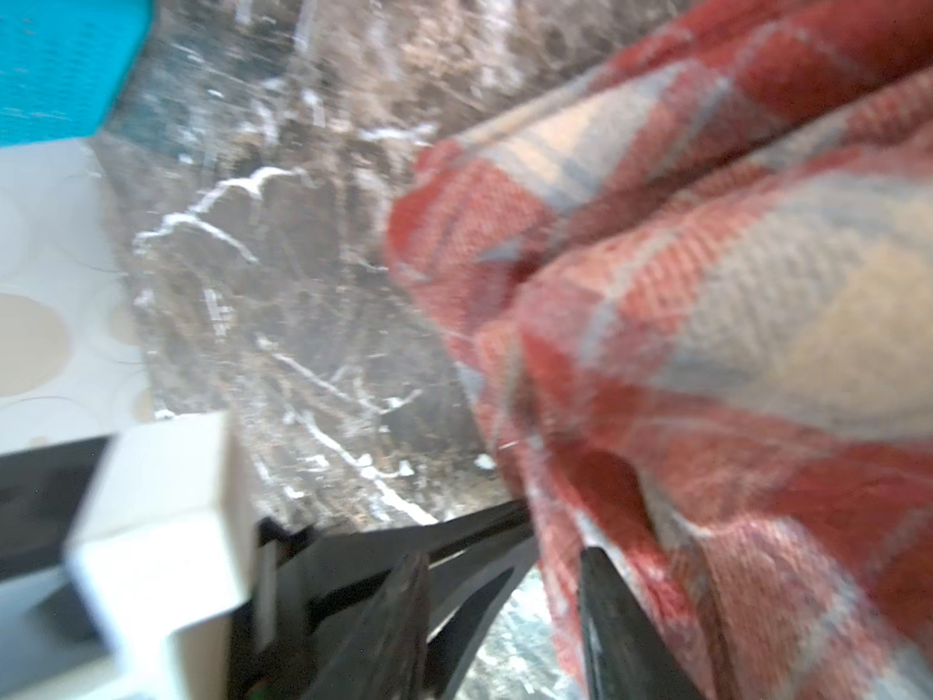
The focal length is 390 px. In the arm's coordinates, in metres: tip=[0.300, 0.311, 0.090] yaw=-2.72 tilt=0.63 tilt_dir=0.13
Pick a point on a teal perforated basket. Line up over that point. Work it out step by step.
Teal perforated basket: pixel (40, 59)
Where the gripper would land: (610, 435)
Offset right in the picture ≈ -0.357 m
Offset up in the picture ≈ 0.166 m
Picture right, in the arm's axes = (cos(yaw), sin(yaw)) = (cos(-2.72), sin(-2.72)) = (-0.912, -0.409)
Picture up, in the arm's axes = (-sin(yaw), cos(yaw)) = (0.409, -0.912)
Move = offset right * picture right + offset up * picture up = -0.357 * (-0.912, -0.409) + 0.166 * (0.409, -0.912) = (0.393, -0.005) m
Goal = tip + move = (0.300, 0.311) + (0.393, -0.005) = (0.693, 0.306) m
Length of the move = sqrt(0.393^2 + (-0.005)^2) = 0.393 m
Lined up already (within 0.02 m)? 0.393 >= 0.02, so no
